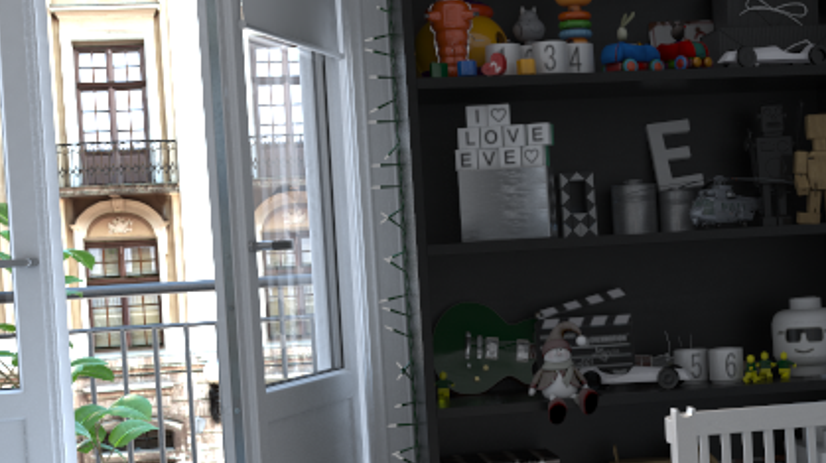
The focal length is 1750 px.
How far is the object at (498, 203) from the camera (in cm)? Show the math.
Edge pixels: (459, 203), (549, 203)
Real span ~ 17.2 cm
Apparent span = 549 - 459 = 90 px
Distance from the camera = focal length * real span / apparent span = 1750 * 17.2 / 90 = 334.4 cm
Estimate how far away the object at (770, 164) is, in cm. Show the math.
Edge pixels: (763, 105), (787, 224)
Real span ~ 24.6 cm
Apparent span = sqrt((787 - 763)**2 + (224 - 105)**2) = 121 px
Distance from the camera = focal length * real span / apparent span = 1750 * 24.6 / 121 = 355.8 cm
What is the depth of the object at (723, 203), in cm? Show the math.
Edge pixels: (656, 207), (790, 198)
Real span ~ 26.5 cm
Apparent span = sqrt((790 - 656)**2 + (207 - 198)**2) = 134 px
Distance from the camera = focal length * real span / apparent span = 1750 * 26.5 / 134 = 346.1 cm
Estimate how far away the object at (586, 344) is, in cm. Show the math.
Edge pixels: (536, 329), (630, 329)
Real span ~ 19.2 cm
Apparent span = 630 - 536 = 94 px
Distance from the camera = focal length * real span / apparent span = 1750 * 19.2 / 94 = 357.4 cm
